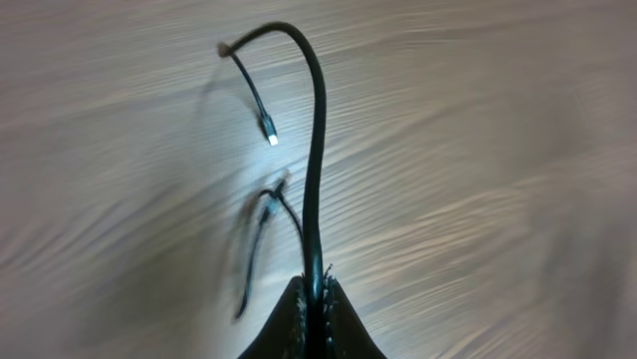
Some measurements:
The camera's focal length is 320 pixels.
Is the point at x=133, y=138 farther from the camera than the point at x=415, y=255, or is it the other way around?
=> That's the point at x=415, y=255.
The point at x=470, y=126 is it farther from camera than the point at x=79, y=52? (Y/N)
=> Y
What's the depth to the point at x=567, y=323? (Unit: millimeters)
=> The point at x=567, y=323 sits about 444 mm away.
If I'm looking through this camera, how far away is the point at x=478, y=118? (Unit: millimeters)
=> Somewhere near 424 mm.
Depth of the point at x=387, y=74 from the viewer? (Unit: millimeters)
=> Roughly 393 mm from the viewpoint.
